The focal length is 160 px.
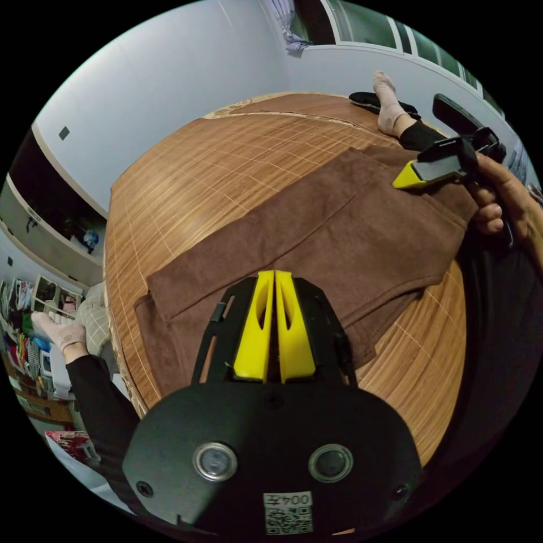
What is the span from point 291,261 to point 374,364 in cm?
15.0

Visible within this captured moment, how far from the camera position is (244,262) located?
0.624 feet

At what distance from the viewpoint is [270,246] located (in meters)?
0.19

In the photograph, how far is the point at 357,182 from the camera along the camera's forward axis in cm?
21.4

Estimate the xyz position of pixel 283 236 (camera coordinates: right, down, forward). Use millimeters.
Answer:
(13, -51, 197)

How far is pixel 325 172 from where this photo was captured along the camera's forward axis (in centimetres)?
23.0

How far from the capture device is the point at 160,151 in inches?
24.42

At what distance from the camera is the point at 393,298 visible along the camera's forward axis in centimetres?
15.0

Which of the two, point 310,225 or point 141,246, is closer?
point 310,225

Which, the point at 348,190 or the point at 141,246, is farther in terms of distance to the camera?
the point at 141,246

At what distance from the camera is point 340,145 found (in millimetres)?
302

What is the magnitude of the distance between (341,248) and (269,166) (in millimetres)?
254

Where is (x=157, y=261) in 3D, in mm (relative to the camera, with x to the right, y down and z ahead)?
(-214, -29, 249)

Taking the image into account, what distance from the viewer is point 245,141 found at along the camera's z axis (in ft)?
1.27

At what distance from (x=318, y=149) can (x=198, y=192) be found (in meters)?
0.30

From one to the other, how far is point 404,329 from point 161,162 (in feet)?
3.12

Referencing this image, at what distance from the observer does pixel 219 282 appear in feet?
0.61

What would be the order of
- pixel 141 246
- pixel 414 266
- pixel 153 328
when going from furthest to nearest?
pixel 141 246
pixel 153 328
pixel 414 266

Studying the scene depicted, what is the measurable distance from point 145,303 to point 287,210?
0.814 ft

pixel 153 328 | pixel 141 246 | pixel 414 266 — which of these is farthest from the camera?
pixel 141 246

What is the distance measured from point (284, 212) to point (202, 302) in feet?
0.52

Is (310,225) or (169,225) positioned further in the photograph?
(169,225)

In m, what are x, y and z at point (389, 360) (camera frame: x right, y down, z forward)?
(0.129, 0.093, 0.135)
